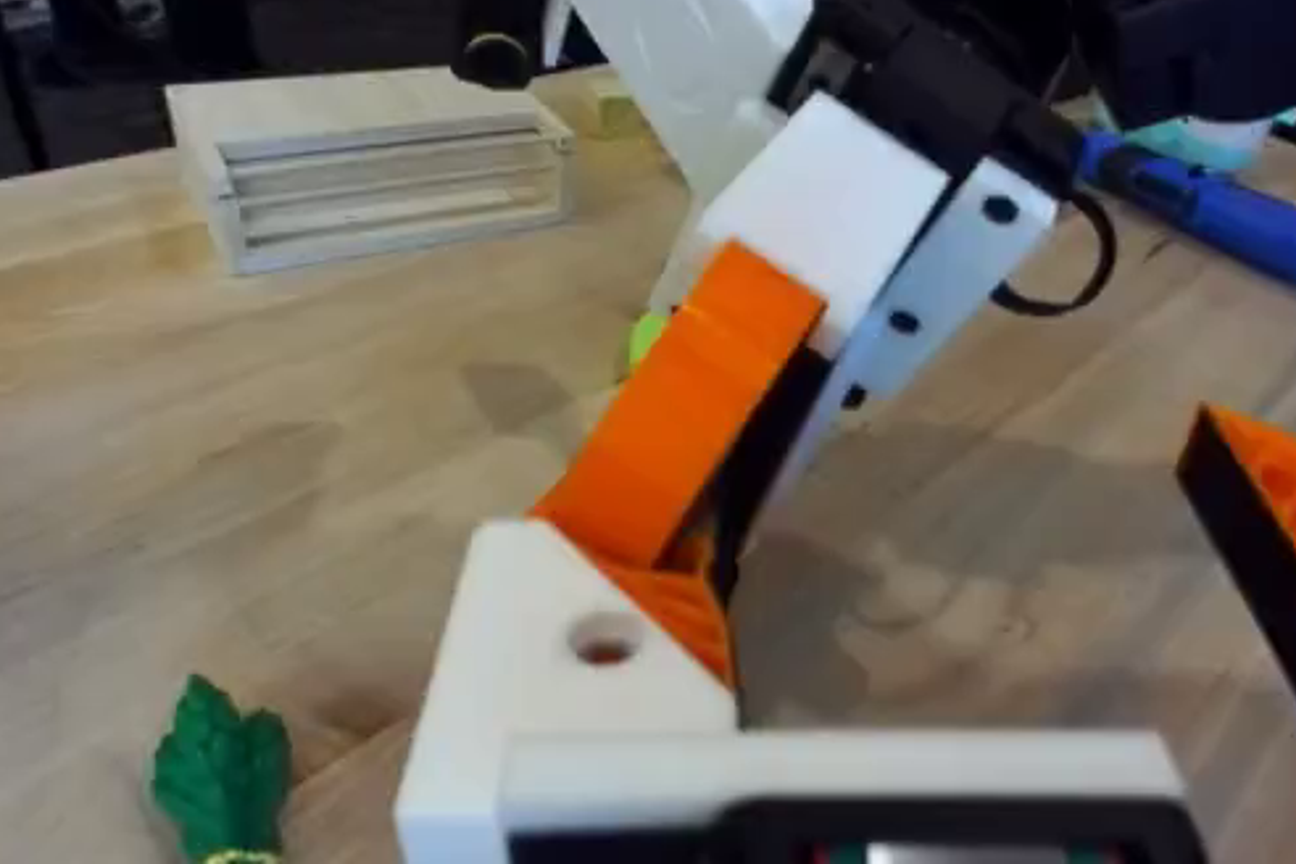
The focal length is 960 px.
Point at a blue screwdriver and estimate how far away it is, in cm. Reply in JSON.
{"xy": [1247, 222], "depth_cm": 64.4}
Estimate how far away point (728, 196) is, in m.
0.164
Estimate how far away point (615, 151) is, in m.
0.645
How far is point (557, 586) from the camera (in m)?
0.124
